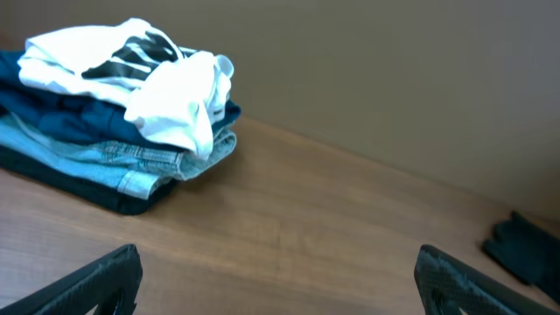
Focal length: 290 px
Prompt: Moving sideways, through which edge could the white garment at [98, 61] leave the frame after the shorter trip: right or left?
Response: left

Prompt: Splitting the image down the middle, would the right piece hold less or more of the white garment at [98, 61] than the left piece?
Response: less

Prompt: A person stands in front of the camera, facing it. Which of their hands, right or left, is nearer to the cloth at [82, 121]?
Response: right

